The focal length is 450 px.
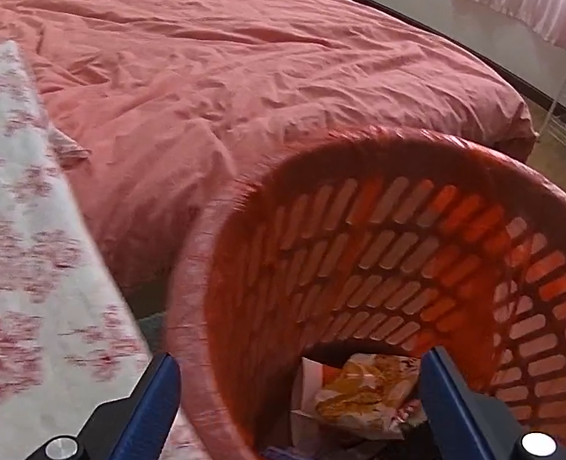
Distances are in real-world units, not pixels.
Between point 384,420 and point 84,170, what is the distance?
50.5cm

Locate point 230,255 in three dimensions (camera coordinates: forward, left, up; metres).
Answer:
(0.229, 0.027, -0.013)

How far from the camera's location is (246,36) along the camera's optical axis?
1.04 m

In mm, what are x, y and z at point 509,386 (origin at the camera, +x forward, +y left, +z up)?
(320, -186, -128)

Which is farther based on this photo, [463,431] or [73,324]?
[73,324]

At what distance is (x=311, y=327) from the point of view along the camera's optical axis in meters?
0.39

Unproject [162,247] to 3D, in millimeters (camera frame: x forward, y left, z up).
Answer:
(610, 167, -24)

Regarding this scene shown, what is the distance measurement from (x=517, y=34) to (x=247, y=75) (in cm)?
194.1

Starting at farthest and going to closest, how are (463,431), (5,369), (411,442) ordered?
1. (411,442)
2. (5,369)
3. (463,431)

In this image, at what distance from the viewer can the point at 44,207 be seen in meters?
0.20

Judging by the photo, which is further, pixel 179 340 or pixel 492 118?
pixel 492 118

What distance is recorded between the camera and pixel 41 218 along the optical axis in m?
0.20

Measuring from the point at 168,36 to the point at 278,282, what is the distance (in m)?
0.93

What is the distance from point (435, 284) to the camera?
36.2 centimetres

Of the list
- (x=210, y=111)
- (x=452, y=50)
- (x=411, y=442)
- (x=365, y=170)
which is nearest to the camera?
(x=365, y=170)

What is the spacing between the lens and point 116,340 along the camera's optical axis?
0.525 ft

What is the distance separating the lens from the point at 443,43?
3.685 feet

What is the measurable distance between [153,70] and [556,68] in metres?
2.05

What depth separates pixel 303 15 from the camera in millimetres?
1186

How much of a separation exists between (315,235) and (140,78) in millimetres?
671

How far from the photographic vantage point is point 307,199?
11.40 inches

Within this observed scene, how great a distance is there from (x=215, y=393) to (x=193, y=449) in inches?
1.04

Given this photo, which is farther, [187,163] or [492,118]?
[492,118]
